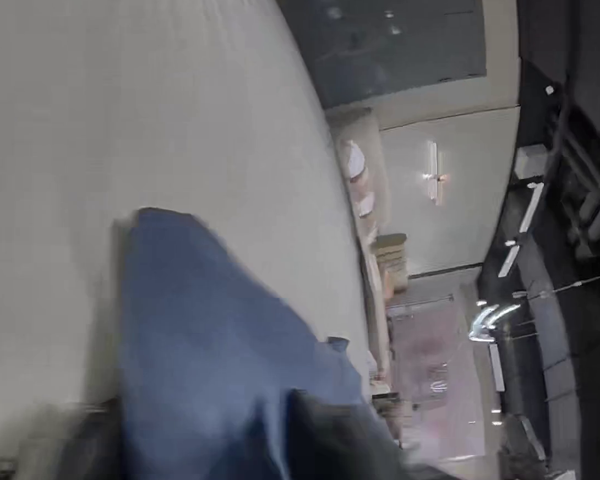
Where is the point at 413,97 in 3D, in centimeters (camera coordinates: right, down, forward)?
(125.0, -149.0, 302.9)

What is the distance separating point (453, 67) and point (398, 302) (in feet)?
17.614

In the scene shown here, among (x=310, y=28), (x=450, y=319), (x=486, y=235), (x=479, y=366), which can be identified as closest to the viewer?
(x=310, y=28)

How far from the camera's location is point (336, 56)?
266.3 centimetres

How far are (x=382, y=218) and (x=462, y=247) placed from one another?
6.892 ft

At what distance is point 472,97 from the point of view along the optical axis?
2983 millimetres

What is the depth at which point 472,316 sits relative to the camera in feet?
21.024

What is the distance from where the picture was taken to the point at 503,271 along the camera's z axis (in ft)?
16.662

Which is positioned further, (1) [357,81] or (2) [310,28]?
(1) [357,81]

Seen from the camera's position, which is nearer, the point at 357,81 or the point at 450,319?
the point at 357,81

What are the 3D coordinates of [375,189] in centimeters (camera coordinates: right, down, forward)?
(95.6, -62.6, 386.5)

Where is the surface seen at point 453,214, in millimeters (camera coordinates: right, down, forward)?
(2385, -405, 4556)

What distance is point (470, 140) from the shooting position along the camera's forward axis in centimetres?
344.0

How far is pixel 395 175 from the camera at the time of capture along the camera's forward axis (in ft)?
12.834

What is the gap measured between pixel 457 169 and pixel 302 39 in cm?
254.3

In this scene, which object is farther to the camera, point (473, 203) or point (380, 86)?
point (473, 203)

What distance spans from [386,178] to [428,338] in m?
4.845

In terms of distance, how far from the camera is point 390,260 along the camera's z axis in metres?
5.277

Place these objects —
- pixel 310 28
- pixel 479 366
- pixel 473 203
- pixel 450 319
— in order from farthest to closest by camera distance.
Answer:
pixel 450 319 → pixel 479 366 → pixel 473 203 → pixel 310 28

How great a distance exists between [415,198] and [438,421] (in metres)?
5.054

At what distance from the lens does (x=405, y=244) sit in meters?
5.147

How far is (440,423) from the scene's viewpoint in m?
5.871

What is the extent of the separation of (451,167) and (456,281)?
341.3cm
